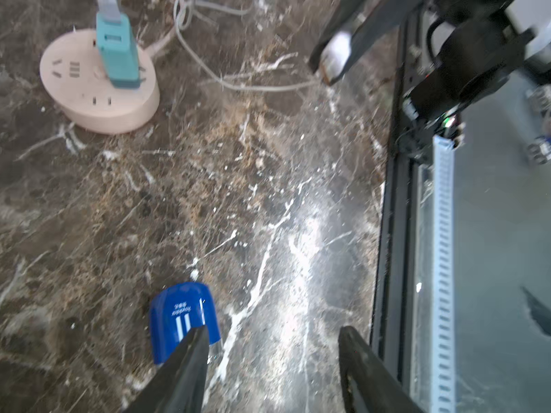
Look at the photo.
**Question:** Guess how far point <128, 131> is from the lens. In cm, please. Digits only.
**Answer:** 25.5

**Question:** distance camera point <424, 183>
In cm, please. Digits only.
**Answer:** 37.4

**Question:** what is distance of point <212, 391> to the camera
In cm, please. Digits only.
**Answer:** 21.8

